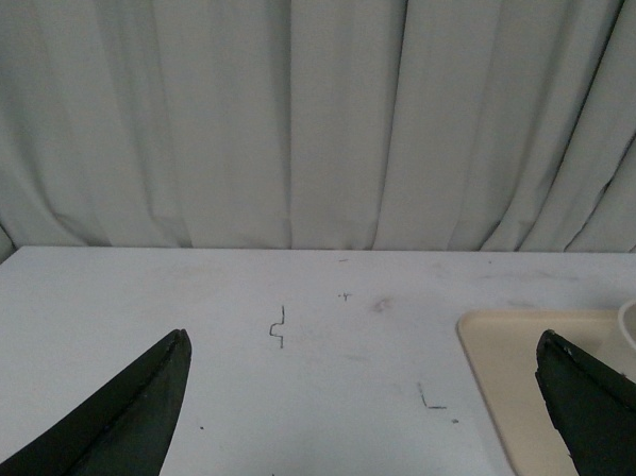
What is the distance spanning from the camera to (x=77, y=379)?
41.0 cm

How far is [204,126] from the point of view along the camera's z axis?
49.2 centimetres

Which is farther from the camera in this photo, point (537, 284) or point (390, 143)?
point (537, 284)

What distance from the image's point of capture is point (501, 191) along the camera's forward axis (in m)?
0.568

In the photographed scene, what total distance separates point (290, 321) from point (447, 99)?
0.308m

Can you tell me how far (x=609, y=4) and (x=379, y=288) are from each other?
0.392 m

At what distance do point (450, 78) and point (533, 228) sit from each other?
26.5cm

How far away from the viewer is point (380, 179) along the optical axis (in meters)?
0.536

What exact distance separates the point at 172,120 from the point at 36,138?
6.98 inches

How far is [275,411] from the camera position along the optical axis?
1.256 ft

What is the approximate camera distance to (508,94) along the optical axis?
49.1 centimetres

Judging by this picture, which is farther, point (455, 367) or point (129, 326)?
point (129, 326)

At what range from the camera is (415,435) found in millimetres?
364

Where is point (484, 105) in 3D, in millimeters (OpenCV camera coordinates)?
(194, -154, 494)

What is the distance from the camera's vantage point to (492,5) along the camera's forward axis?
0.430 metres

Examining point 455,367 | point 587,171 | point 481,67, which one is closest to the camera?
point 455,367

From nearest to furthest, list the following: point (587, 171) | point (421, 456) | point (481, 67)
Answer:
point (421, 456), point (481, 67), point (587, 171)

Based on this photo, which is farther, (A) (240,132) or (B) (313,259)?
(B) (313,259)

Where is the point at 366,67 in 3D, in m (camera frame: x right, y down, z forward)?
(0.052, -0.183, 0.456)

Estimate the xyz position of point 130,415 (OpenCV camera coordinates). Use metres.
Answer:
(-0.033, 0.031, 0.073)

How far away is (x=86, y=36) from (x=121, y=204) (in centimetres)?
20.7

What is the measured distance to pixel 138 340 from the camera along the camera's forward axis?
0.457 metres

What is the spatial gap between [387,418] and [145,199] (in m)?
0.401
